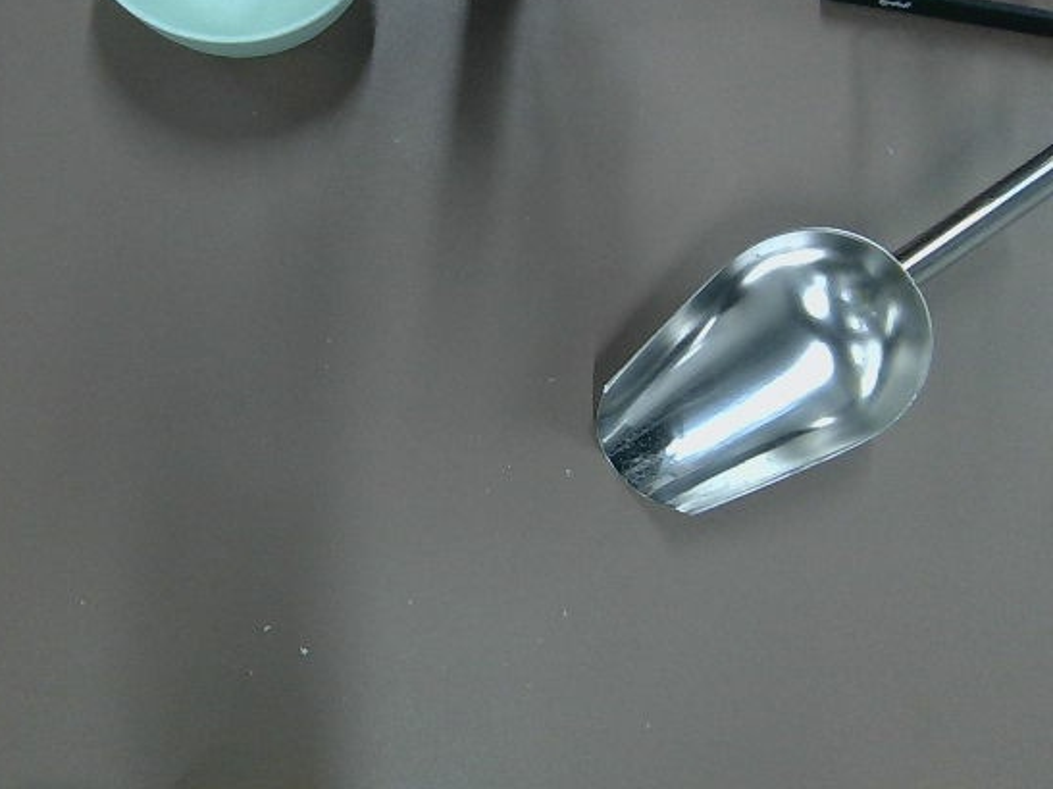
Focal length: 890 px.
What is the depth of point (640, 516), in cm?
41.0
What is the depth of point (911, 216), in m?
0.43
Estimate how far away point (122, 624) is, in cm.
39.4
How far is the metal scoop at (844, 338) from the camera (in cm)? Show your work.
True size ≈ 9.3 cm
Edge pixels: (798, 232), (883, 428)
Size in the image = √((883 - 798)² + (428 - 232)²) = 214 px
Depth = focal length · true size / size in the image = 890 · 9.3 / 214 = 38.7 cm
